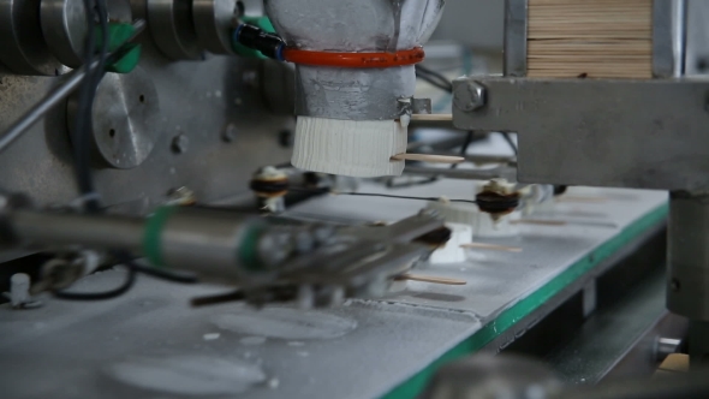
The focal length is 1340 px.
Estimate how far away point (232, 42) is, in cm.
99.8
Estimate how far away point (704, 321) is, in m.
0.815
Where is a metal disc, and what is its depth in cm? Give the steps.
Location: (123, 119)
Opposite edges: (118, 167), (136, 67)
Span in the image = sqrt((136 - 118)**2 + (167 - 67)**2) = 102 px
Actual span ~ 7.1 cm
Distance from the camera = focal length * actual span / span in the image = 1340 * 7.1 / 102 = 93.3 cm
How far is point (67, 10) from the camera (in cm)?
83.0
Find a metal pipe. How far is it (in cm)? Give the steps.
Location: (78, 230)
Opposite edges: (11, 225), (142, 234)
Span in the image = sqrt((142 - 11)**2 + (234 - 225)**2) = 131 px
Actual span ~ 6.4 cm
Distance from the camera = focal length * actual span / span in the image = 1340 * 6.4 / 131 = 65.5 cm
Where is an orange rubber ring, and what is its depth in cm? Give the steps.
Location: (355, 58)
Opposite edges: (284, 58), (423, 58)
Span in the image = 423 - 284 = 139 px
Actual span ~ 8.7 cm
Distance from the camera = focal length * actual span / span in the image = 1340 * 8.7 / 139 = 83.9 cm
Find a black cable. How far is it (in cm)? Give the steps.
Location: (100, 295)
Opposite edges: (54, 296), (135, 283)
Span in the image = sqrt((135 - 54)**2 + (296 - 283)**2) = 82 px
Actual span ~ 4.7 cm
Distance from the camera = focal length * actual span / span in the image = 1340 * 4.7 / 82 = 76.8 cm
